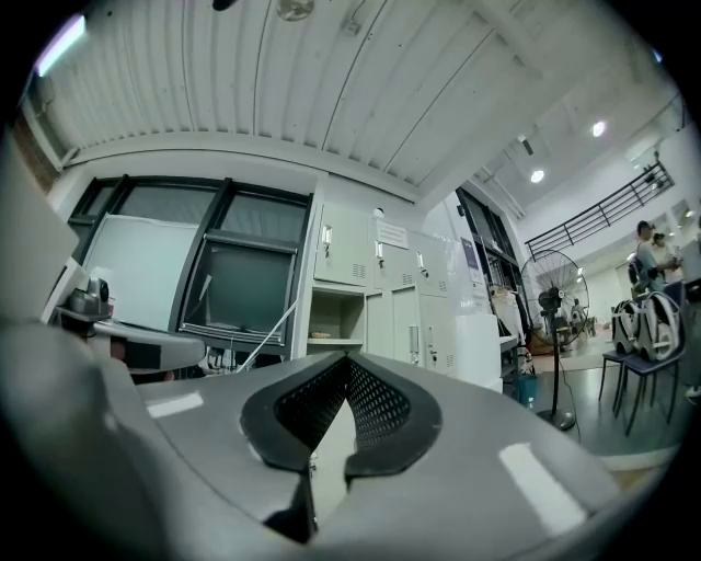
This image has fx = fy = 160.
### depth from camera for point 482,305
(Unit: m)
1.811

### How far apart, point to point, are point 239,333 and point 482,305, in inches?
104.6

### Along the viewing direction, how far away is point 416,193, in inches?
71.4

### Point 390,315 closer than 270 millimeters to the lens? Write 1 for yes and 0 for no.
0

